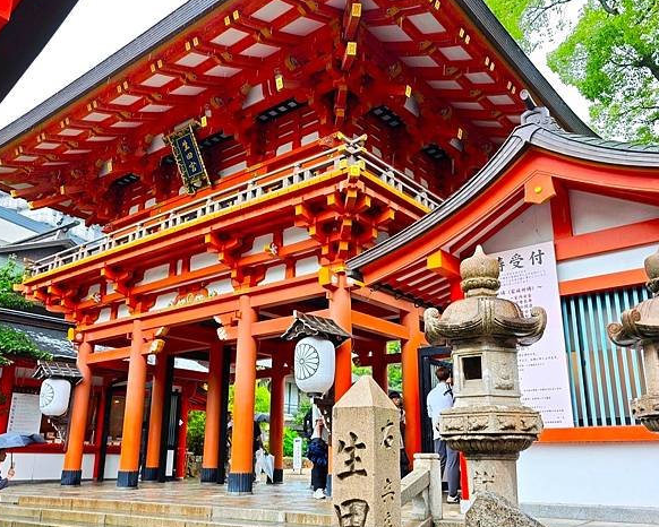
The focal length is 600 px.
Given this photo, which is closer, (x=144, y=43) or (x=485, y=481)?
(x=485, y=481)

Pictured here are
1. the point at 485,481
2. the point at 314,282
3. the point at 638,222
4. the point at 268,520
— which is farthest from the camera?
the point at 314,282

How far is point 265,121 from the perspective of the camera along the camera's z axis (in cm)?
1266

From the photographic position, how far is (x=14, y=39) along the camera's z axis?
5.48 feet

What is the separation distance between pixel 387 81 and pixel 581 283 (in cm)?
592

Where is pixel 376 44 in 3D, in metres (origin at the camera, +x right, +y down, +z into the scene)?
(0.86, -4.01, 10.95)

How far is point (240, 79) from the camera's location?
11890 mm

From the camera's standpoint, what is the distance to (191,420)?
24.2m

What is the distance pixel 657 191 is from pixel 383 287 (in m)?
3.74

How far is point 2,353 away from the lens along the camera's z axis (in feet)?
49.0

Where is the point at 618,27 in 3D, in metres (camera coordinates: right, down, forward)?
(6.48, -5.29, 13.40)

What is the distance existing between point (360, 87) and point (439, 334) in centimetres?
699

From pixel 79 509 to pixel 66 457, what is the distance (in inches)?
199

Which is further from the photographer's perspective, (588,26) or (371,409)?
(588,26)

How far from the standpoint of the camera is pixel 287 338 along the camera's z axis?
384 inches

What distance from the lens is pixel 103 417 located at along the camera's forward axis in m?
17.1

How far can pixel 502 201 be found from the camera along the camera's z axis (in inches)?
268

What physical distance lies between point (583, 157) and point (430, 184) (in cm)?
763

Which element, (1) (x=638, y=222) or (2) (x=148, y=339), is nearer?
(1) (x=638, y=222)

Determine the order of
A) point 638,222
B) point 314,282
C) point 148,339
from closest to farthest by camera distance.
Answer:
point 638,222, point 314,282, point 148,339

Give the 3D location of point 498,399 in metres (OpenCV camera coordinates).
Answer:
(1.40, 1.12, 4.95)

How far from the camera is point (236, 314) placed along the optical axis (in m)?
11.5

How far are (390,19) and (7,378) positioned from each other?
13.4 m
